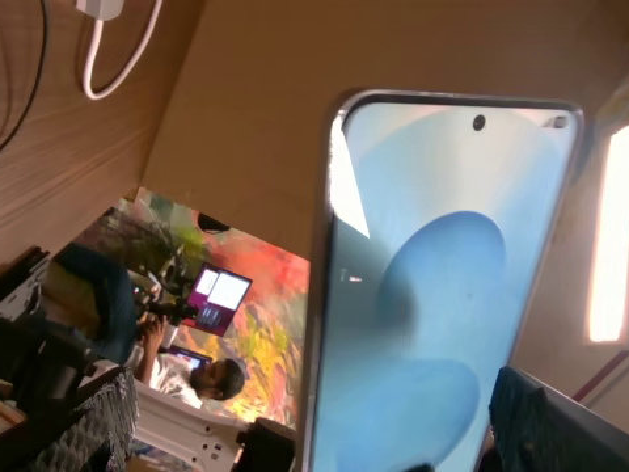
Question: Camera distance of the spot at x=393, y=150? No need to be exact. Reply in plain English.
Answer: 9 cm.

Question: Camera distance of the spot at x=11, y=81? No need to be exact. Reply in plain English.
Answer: 38 cm.

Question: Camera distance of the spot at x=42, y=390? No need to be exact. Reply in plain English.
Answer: 48 cm.

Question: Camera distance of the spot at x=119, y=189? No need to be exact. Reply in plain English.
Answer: 83 cm.

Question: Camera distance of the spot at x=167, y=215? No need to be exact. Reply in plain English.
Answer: 244 cm.

